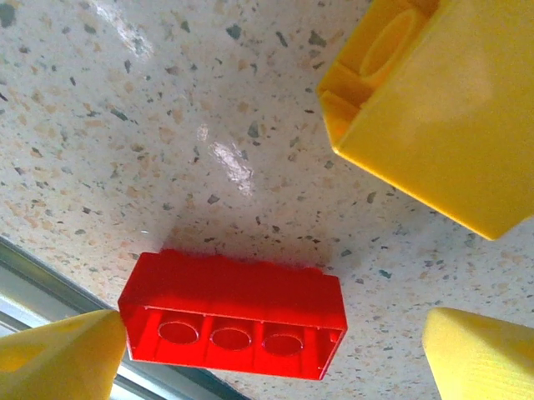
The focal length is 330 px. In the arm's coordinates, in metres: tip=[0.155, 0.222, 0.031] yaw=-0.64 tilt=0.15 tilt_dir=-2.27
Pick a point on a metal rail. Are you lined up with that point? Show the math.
Metal rail: at (33, 287)
Spot straight below the gripper: (273, 324)
Error right in the image ≈ -0.091 m
Error up in the image ≈ -0.014 m (as if seen from straight overhead; perspective puts the point's pixel above the landing spot)
Image right, in the arm's axes = (cos(yaw), sin(yaw)) = (cos(-0.64), sin(-0.64)) = (0.802, -0.597)
Image up, in the arm's axes = (-sin(yaw), cos(yaw)) = (0.597, 0.802)
Move = error right * image right + error up * image up = -0.091 * (0.802, -0.597) + (-0.014) * (0.597, 0.802) = (-0.081, 0.043) m
Goal = tip + move = (0.155, 0.222) + (-0.081, 0.043) = (0.074, 0.265) m
Length of the move = sqrt((-0.081)^2 + 0.043^2) = 0.092 m
Lined up (within 0.02 m)? 0.092 >= 0.02, so no
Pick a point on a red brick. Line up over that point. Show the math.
Red brick: at (234, 317)
Spot straight below the gripper: (273, 324)
Error right in the image ≈ -0.010 m
Error up in the image ≈ 0.006 m
Image right, in the arm's axes = (cos(yaw), sin(yaw)) = (cos(-0.64), sin(-0.64)) = (0.802, -0.597)
Image up, in the arm's axes = (-sin(yaw), cos(yaw)) = (0.597, 0.802)
Move = error right * image right + error up * image up = -0.010 * (0.802, -0.597) + 0.006 * (0.597, 0.802) = (-0.004, 0.011) m
Goal = tip + move = (0.155, 0.222) + (-0.004, 0.011) = (0.151, 0.233) m
Length of the move = sqrt((-0.004)^2 + 0.011^2) = 0.012 m
Lined up before moving (within 0.02 m)? 0.012 < 0.02, so yes
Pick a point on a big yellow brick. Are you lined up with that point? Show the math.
Big yellow brick: at (434, 109)
Spot straight below the gripper: (273, 324)
Error right in the image ≈ 0.024 m
Error up in the image ≈ 0.065 m
Image right, in the arm's axes = (cos(yaw), sin(yaw)) = (cos(-0.64), sin(-0.64)) = (0.802, -0.597)
Image up, in the arm's axes = (-sin(yaw), cos(yaw)) = (0.597, 0.802)
Move = error right * image right + error up * image up = 0.024 * (0.802, -0.597) + 0.065 * (0.597, 0.802) = (0.058, 0.038) m
Goal = tip + move = (0.155, 0.222) + (0.058, 0.038) = (0.213, 0.260) m
Length of the move = sqrt(0.058^2 + 0.038^2) = 0.069 m
Lined up (within 0.02 m)? 0.069 >= 0.02, so no
